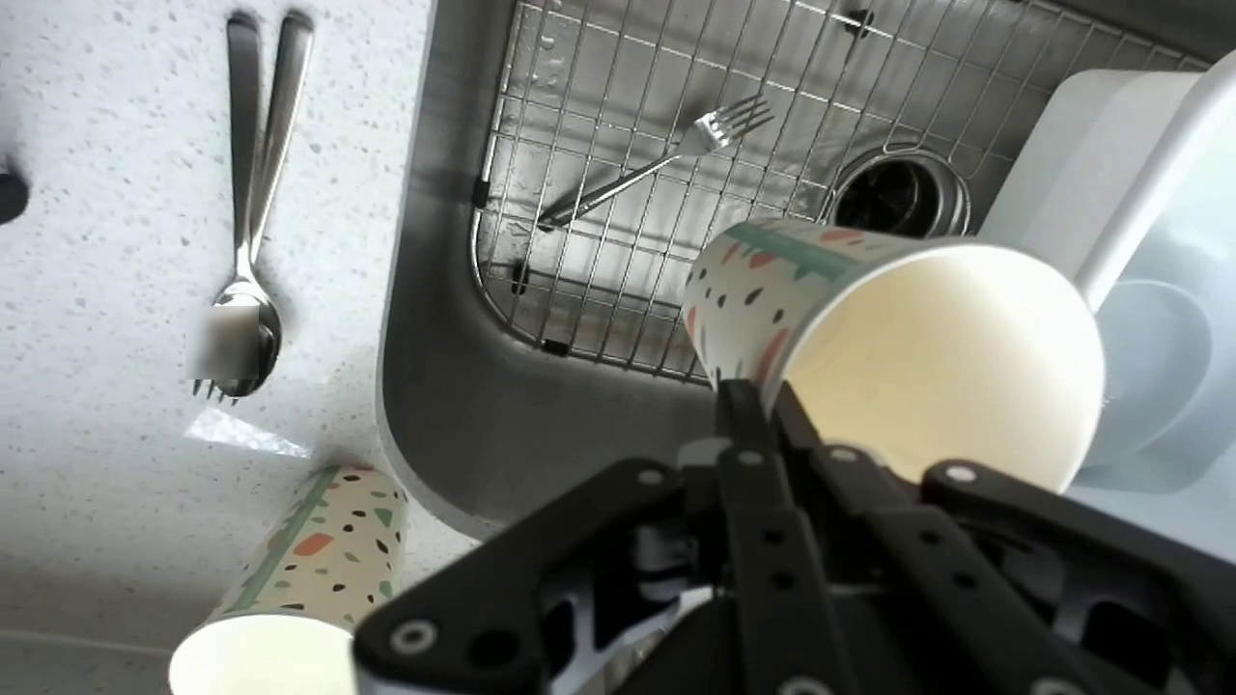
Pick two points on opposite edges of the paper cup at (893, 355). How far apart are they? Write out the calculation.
Real span ≈ 11.1 cm
Edge pixels: (689, 331), (1103, 380)
Span in the image = √((1103 - 689)² + (380 - 331)²) = 417 px
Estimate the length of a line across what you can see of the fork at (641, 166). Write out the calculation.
Real span ≈ 19.2 cm
Edge pixels: (538, 219), (767, 104)
Span in the image = √((767 - 538)² + (219 - 104)²) = 256 px
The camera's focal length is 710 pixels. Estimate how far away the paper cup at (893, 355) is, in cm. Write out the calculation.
Depth = focal length · real span / span in the image = 710 · 11.1 / 417 = 18.9 cm
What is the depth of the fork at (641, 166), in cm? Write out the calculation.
Depth = focal length · real span / span in the image = 710 · 19.2 / 256 = 53.2 cm
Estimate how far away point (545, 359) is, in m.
0.599
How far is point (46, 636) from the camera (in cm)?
41.9
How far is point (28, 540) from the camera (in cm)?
38.5
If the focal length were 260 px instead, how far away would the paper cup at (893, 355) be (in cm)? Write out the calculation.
Depth = focal length · real span / span in the image = 260 · 11.1 / 417 = 6.9 cm
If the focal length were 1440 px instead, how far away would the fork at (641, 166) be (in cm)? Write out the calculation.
Depth = focal length · real span / span in the image = 1440 · 19.2 / 256 = 108.0 cm
